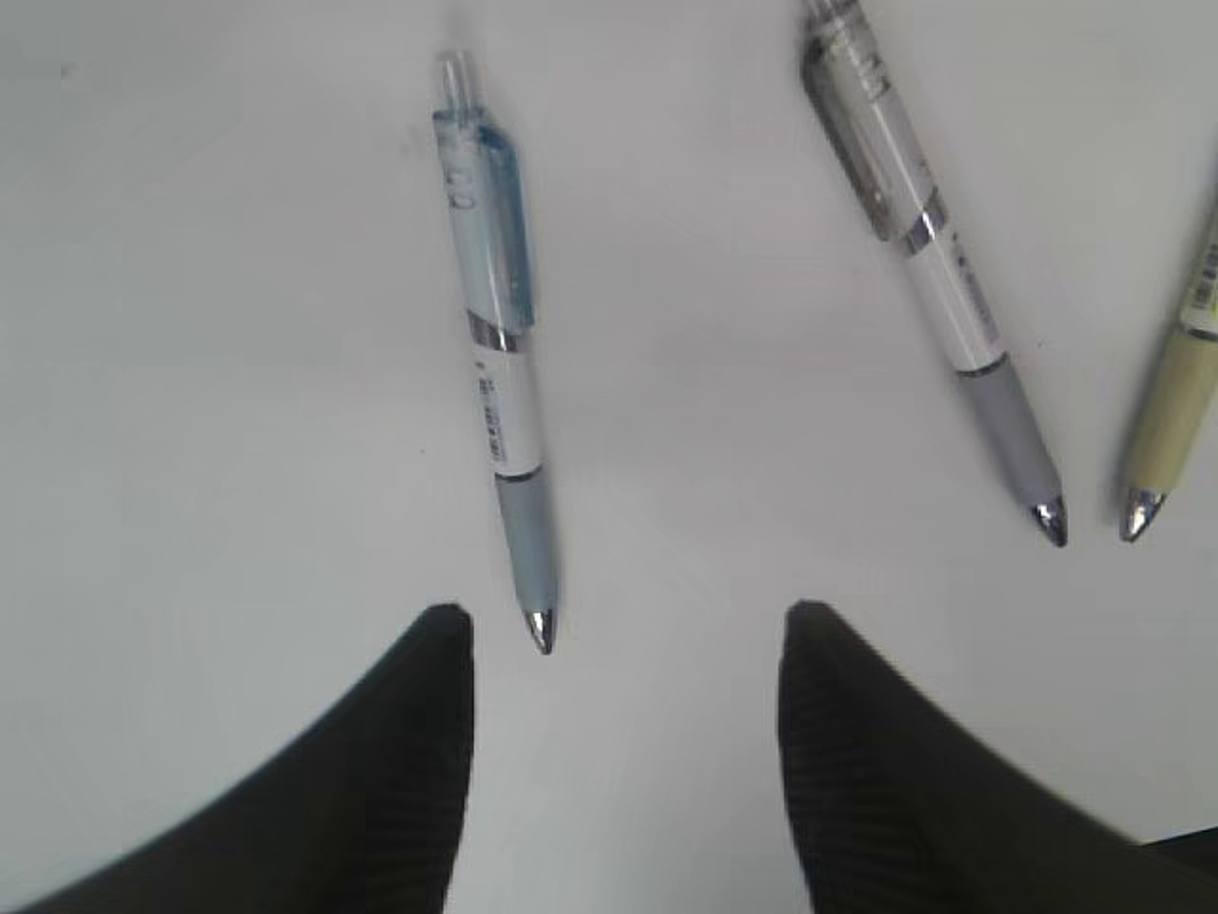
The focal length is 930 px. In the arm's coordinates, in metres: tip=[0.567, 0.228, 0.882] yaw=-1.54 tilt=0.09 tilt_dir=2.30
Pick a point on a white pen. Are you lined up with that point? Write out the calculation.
White pen: at (847, 80)
Where the gripper would land: (656, 368)
Gap right in the picture ~ 0.037 m
Gap up in the picture ~ 0.065 m
Picture right, in the arm's axes = (cos(yaw), sin(yaw)) = (cos(-1.54), sin(-1.54)) = (0.031, -1.000)
Picture up, in the arm's axes = (-sin(yaw), cos(yaw)) = (1.000, 0.031)
Move = gap right * picture right + gap up * picture up = 0.037 * (0.031, -1.000) + 0.065 * (1.000, 0.031) = (0.066, -0.035) m
Target = tip + move = (0.567, 0.228) + (0.066, -0.035) = (0.633, 0.193) m
Length of the move = sqrt(0.066**2 + (-0.035)**2) = 0.075 m
Lined up (within 0.02 m)? 0.075 >= 0.02, so no
